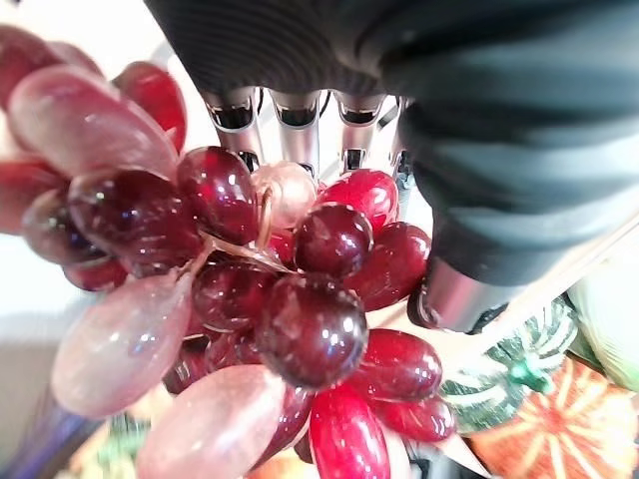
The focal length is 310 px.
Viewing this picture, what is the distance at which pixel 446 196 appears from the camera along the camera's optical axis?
0.204 ft

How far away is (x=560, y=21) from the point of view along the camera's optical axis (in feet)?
0.119

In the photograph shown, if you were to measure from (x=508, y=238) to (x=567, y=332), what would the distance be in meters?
0.381

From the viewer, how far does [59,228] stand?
0.080 meters

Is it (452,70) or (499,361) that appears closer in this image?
(452,70)

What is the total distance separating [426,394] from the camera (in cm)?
9.7

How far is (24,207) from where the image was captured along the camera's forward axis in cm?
8.5

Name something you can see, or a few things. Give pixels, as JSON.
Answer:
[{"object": "grapes", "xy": [290, 298]}, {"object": "striped squash", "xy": [500, 379]}, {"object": "orange pumpkin", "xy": [569, 423]}]

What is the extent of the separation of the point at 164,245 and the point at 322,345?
0.047 m

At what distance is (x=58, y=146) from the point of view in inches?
3.18

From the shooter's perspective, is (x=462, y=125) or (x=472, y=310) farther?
(x=472, y=310)

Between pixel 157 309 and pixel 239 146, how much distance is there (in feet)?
0.241

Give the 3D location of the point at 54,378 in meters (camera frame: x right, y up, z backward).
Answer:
(-0.067, -0.029, -0.078)

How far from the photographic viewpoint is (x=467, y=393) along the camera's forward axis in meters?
0.349

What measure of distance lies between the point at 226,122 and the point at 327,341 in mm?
81

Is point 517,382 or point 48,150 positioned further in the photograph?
point 517,382

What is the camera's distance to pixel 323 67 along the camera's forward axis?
0.067 meters

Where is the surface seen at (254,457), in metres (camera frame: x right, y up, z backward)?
(-0.018, -0.051, -0.082)
